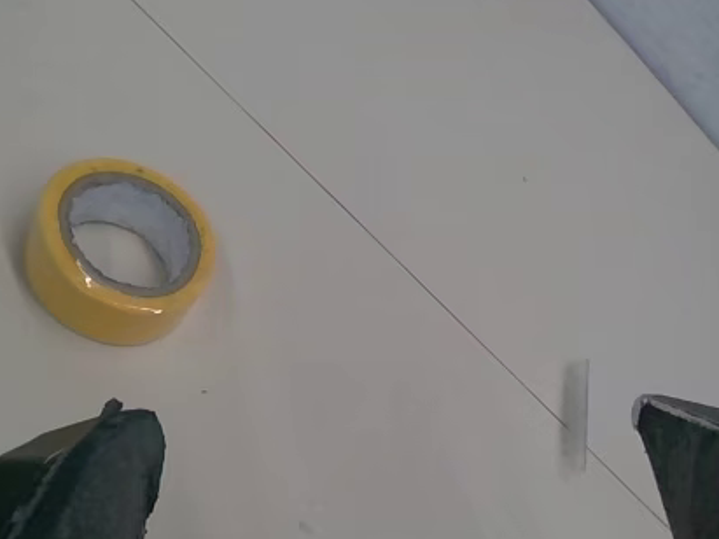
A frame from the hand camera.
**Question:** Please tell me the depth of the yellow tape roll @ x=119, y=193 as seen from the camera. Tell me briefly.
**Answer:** Relative to the camera, the yellow tape roll @ x=119, y=193 sits at a depth of 17.4 cm.

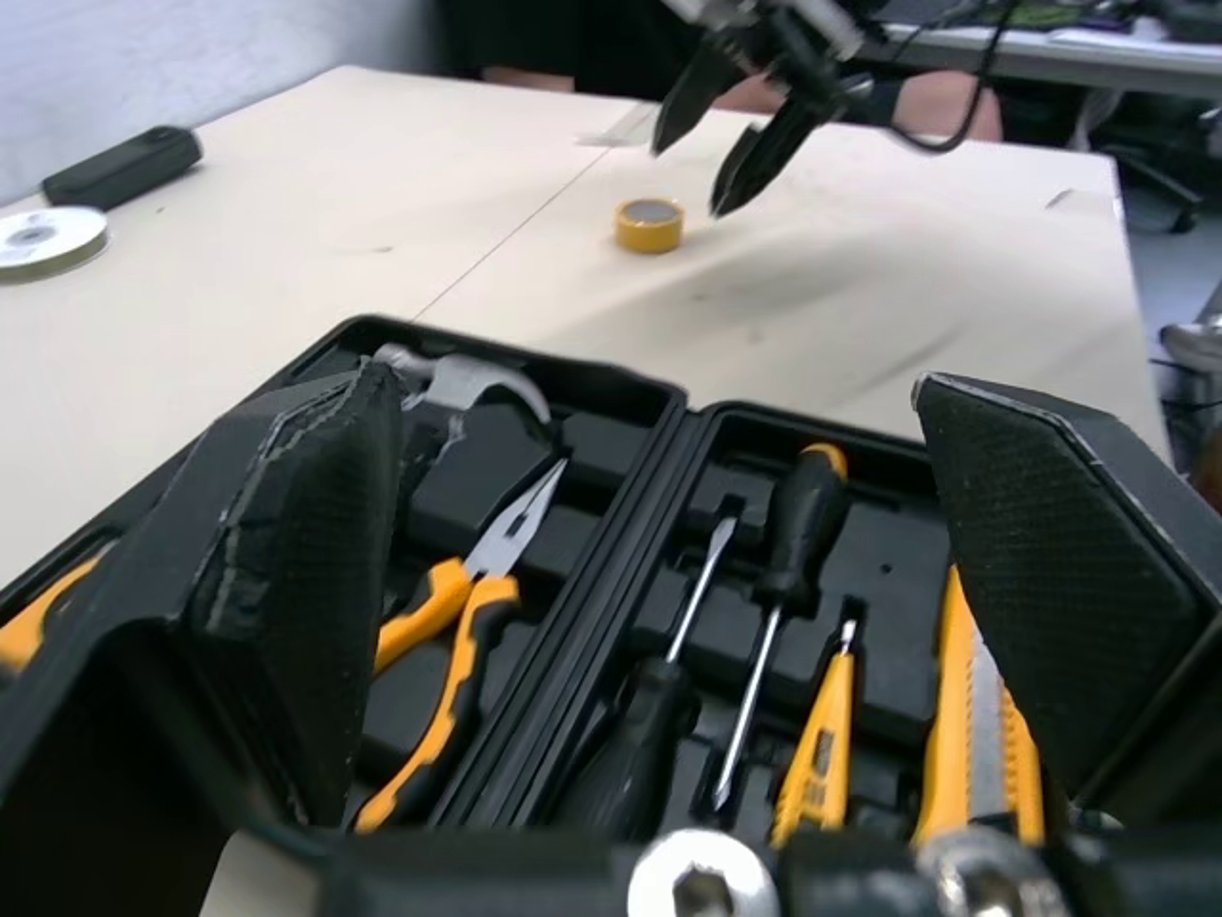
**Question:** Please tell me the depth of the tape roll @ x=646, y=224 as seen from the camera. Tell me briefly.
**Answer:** Relative to the camera, the tape roll @ x=646, y=224 sits at a depth of 50.4 cm.

